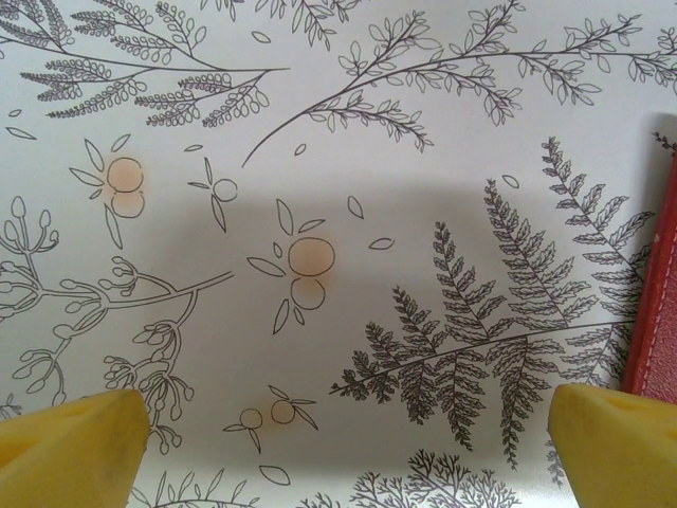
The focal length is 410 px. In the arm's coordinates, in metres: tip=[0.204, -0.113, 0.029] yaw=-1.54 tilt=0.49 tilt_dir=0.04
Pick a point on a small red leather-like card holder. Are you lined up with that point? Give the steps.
Small red leather-like card holder: pixel (652, 360)
Spot straight below the gripper: (350, 383)
Error right in the picture ≈ 0.077 m
Error up in the picture ≈ 0.007 m
Picture right, in the arm's axes = (cos(yaw), sin(yaw)) = (cos(-1.54), sin(-1.54)) = (0.031, -1.000)
Picture up, in the arm's axes = (-sin(yaw), cos(yaw)) = (1.000, 0.031)
Move = error right * picture right + error up * picture up = 0.077 * (0.031, -1.000) + 0.007 * (1.000, 0.031) = (0.009, -0.077) m
New position = tip + move = (0.204, -0.113) + (0.009, -0.077) = (0.213, -0.190) m
Distance to move = sqrt(0.009^2 + (-0.077)^2) = 0.078 m
Lined up (within 0.02 m)? 0.078 >= 0.02, so no
